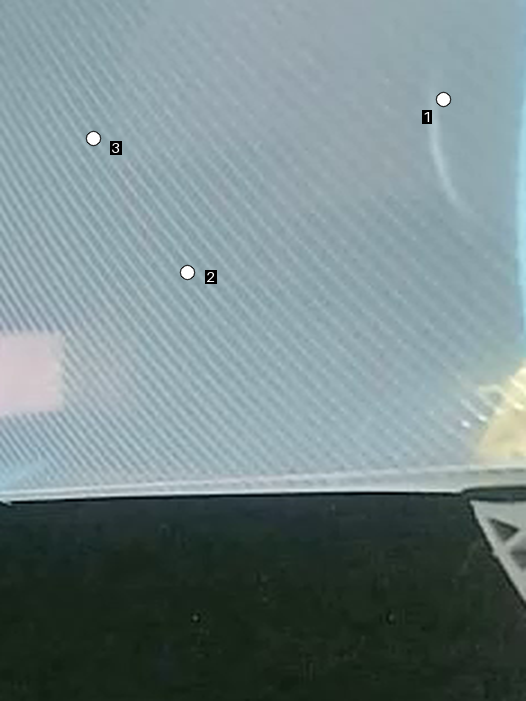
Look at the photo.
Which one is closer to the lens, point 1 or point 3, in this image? point 1
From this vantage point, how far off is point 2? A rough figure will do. 21 cm
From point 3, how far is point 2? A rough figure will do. 4 cm
